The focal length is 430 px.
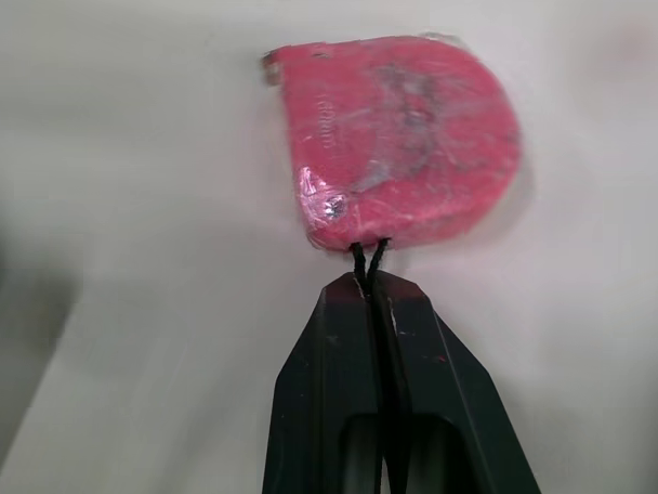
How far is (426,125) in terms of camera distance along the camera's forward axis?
3.86 inches

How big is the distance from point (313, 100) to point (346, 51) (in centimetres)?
1.8

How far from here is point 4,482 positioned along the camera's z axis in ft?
0.267

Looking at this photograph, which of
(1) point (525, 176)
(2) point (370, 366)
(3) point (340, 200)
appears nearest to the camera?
(2) point (370, 366)

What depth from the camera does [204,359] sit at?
0.301 feet

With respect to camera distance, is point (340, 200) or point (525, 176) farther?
point (525, 176)

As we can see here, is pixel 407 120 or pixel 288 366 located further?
pixel 407 120

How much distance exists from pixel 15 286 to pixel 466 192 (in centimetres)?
10.5

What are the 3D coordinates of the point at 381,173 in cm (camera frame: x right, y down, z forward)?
(1.2, -1.6, 9.3)

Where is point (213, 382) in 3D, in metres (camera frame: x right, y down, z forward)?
(-0.025, 0.029, 0.090)

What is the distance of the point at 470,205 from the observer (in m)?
0.093

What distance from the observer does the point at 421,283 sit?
0.326ft

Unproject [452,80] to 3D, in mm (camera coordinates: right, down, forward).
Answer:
(31, -41, 104)

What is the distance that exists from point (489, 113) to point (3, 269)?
4.72 inches

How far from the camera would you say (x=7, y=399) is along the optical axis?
87 mm

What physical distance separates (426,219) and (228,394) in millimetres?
57

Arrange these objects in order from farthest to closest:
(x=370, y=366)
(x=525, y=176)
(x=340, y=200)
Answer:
(x=525, y=176), (x=340, y=200), (x=370, y=366)

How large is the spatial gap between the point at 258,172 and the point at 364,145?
3.0 centimetres

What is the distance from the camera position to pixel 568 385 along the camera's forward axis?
0.093 m

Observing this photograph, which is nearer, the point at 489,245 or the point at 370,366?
the point at 370,366

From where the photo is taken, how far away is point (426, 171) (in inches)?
3.68

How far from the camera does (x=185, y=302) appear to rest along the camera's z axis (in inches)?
3.80
